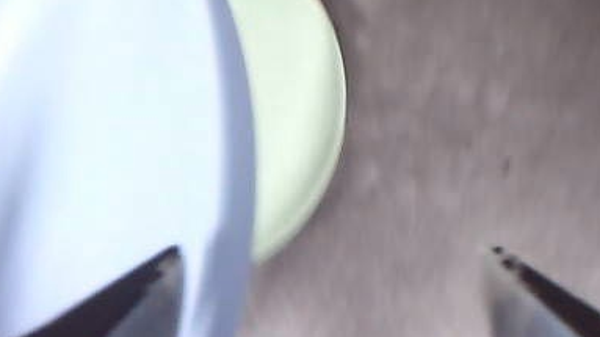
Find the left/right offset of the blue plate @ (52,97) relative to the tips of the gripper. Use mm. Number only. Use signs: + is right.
-105
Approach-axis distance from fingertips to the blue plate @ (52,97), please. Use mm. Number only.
125
